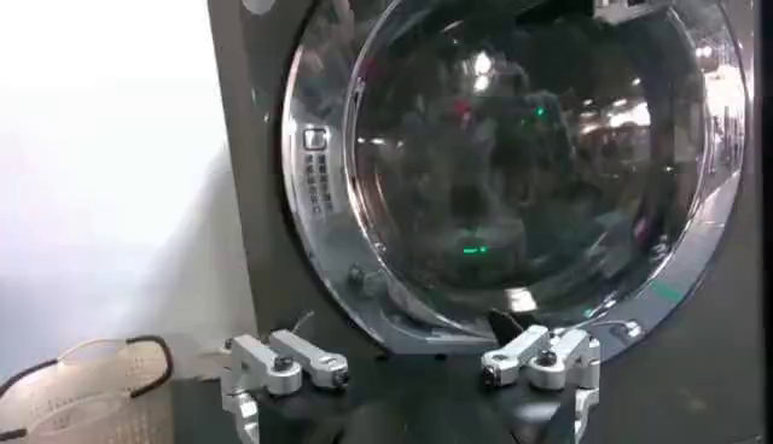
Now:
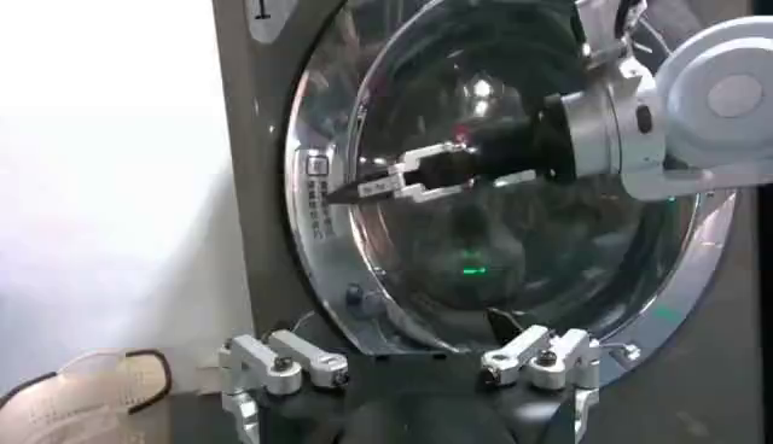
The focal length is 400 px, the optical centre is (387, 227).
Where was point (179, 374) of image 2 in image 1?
[180, 360]
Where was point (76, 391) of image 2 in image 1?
[77, 377]
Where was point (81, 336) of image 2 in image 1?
[81, 323]
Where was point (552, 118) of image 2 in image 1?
moved
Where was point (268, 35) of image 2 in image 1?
[262, 6]
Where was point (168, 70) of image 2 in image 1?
[159, 52]
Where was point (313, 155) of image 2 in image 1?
[310, 128]
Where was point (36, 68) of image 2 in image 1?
[22, 50]
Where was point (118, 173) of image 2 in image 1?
[112, 158]
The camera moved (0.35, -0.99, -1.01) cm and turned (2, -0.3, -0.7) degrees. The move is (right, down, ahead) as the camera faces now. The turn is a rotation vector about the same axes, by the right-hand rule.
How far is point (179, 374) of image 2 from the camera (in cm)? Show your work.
In image 1: (180, 360)
Lens distortion: small
Corrected for the turn = (180, 360) rotated by (-2, 0.3, 0.7) degrees = (178, 373)
Parallax in x = 178 - 179 = -1 px, too small to triangulate
Depth ~ 122.9 cm
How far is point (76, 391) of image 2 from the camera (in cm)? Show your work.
In image 1: (77, 377)
Lens distortion: small
Corrected for the turn = (77, 377) rotated by (-2, 0.3, 0.7) degrees = (74, 389)
Parallax in x = 74 - 76 = -2 px, too small to triangulate
Depth ~ 91.1 cm
